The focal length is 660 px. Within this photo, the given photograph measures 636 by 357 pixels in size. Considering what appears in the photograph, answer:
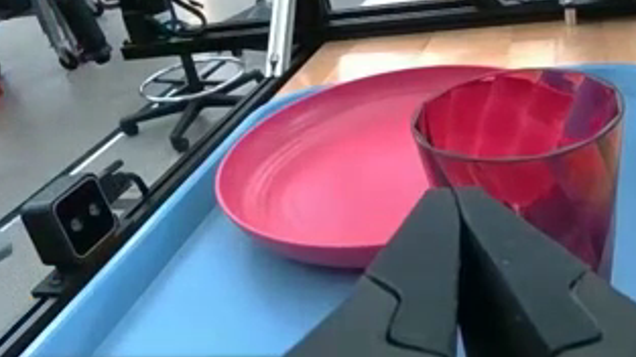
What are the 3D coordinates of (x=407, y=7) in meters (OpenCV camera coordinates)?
(0.113, -0.216, 0.808)

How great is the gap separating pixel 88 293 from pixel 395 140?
238mm

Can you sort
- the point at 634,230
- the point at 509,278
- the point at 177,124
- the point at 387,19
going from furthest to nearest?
the point at 177,124, the point at 387,19, the point at 634,230, the point at 509,278

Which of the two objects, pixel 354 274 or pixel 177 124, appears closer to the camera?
pixel 354 274

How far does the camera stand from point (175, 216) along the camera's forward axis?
462mm

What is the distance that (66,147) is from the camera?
3183 mm

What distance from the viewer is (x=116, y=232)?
1.580ft

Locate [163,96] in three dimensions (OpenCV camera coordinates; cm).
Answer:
(-78.3, -43.1, 349.2)

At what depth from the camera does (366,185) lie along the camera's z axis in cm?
46.4

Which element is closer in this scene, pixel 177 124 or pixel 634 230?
pixel 634 230

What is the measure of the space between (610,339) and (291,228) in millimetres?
384

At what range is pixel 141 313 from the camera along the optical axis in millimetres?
404

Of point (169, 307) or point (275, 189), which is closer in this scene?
point (169, 307)

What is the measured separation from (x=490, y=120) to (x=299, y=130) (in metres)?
0.263

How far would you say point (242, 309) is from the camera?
0.384 metres

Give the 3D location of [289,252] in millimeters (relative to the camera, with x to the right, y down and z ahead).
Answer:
(-15, 42, 388)

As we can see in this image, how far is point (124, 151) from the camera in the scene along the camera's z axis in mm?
3109

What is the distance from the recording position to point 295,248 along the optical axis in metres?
0.380

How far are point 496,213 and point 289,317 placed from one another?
0.941 feet

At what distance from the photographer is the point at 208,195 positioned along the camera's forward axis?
0.495 metres

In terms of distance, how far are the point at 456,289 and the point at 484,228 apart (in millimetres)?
17

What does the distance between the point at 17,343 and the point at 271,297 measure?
0.468 ft

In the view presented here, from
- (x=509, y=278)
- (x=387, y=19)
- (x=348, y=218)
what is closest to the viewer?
(x=509, y=278)
